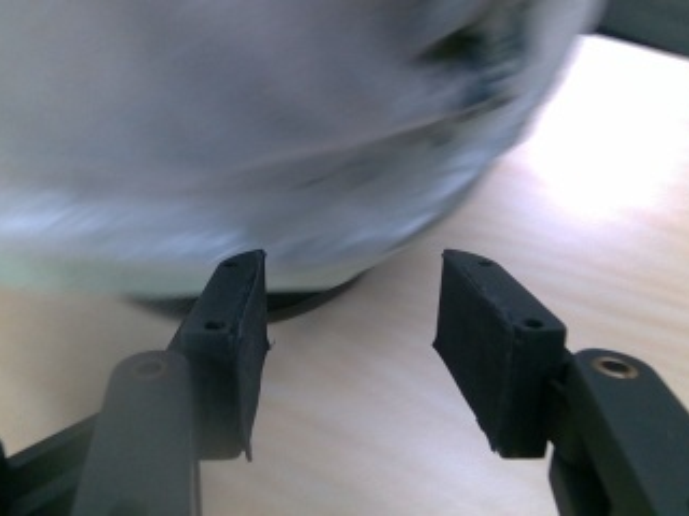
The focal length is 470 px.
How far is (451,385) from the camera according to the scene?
0.717 ft

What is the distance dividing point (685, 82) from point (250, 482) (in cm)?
39.7

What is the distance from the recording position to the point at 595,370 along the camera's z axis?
0.069 metres

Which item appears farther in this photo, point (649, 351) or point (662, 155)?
point (662, 155)

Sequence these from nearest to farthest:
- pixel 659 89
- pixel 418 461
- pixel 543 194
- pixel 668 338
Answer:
1. pixel 418 461
2. pixel 668 338
3. pixel 543 194
4. pixel 659 89

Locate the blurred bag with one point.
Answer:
(181,130)

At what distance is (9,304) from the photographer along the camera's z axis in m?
0.226

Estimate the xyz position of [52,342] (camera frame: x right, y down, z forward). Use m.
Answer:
(-0.142, 0.041, 0.218)

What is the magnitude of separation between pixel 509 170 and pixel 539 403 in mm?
243

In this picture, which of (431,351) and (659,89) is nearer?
(431,351)

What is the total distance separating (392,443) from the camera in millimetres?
203

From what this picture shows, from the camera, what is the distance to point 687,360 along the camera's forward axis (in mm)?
233

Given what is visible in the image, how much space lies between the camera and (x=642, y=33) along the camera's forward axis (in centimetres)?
80.5

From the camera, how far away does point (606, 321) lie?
0.242m

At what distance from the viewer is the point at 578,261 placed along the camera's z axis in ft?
0.858

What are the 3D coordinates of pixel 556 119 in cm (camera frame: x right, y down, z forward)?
(14.2, -9.4, 32.5)

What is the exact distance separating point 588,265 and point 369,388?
0.459 ft
